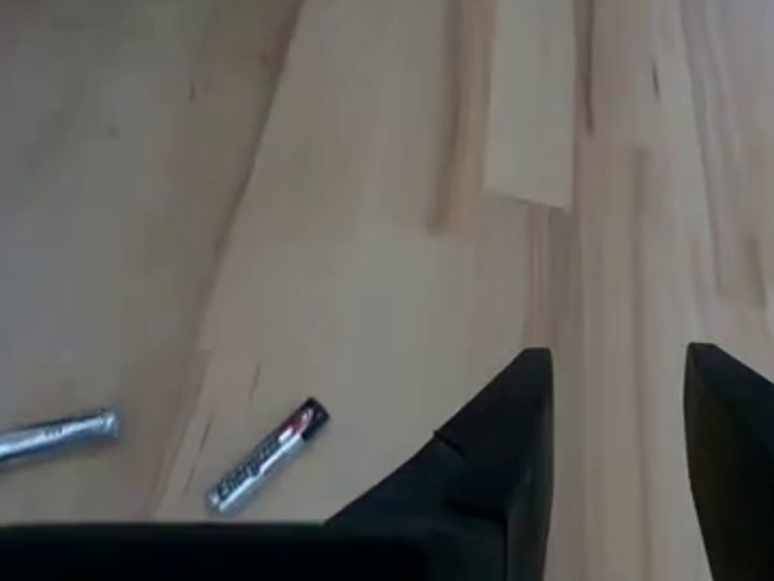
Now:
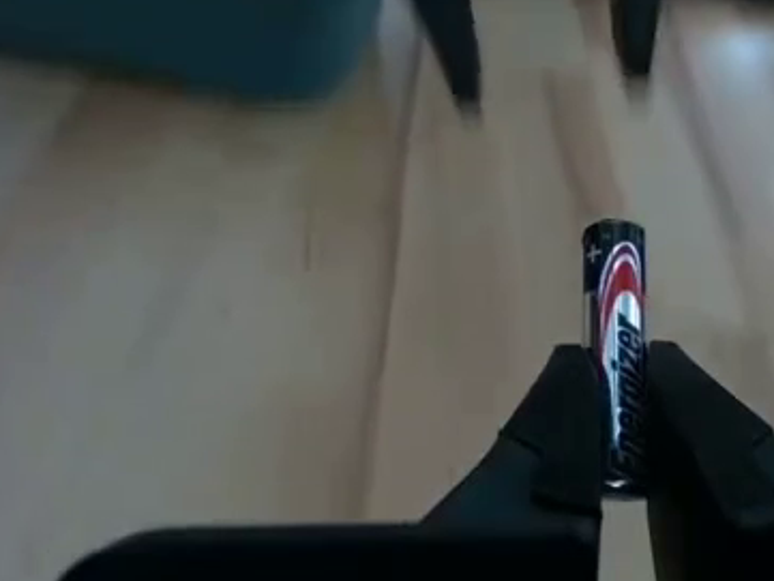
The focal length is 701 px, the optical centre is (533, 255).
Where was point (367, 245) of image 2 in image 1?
[251, 86]
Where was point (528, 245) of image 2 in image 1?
[396, 106]
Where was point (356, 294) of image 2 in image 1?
[234, 129]
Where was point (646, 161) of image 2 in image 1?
[527, 43]
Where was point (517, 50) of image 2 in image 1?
out of view
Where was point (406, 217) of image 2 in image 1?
[291, 65]
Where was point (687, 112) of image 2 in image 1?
[583, 0]
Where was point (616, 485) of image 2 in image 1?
on the gripper
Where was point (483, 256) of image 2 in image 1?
[353, 110]
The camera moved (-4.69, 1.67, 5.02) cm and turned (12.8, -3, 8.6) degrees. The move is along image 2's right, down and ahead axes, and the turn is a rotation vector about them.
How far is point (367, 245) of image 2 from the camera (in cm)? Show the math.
In image 1: (251, 86)
Lens distortion: small
Without the rotation = (251, 86) rotated by (-12.8, 3, -8.6) degrees = (289, 286)
Shift in x = 289 - 367 = -78 px
Pixels from centre = 289 - 533 = -244 px
Depth = (focal length * move right - pixels from centre * move ahead) / shift = (701 * (-4.69) - (-244) * 5.02) / (-78) = (-3287.69 - (-1224.88)) / (-78) = -2062.81 / (-78) = 26.4 cm
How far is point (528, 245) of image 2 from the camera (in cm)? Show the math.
In image 1: (396, 106)
Lens distortion: small
Without the rotation = (396, 106) rotated by (-12.8, 3, -8.6) degrees = (427, 284)
Shift in x = 427 - 528 = -101 px
Pixels from centre = 427 - 533 = -106 px
Depth = (focal length * move right - pixels from centre * move ahead) / shift = (701 * (-4.69) - (-106) * 5.02) / (-101) = (-3287.69 - (-532.12)) / (-101) = -2755.57 / (-101) = 27.3 cm
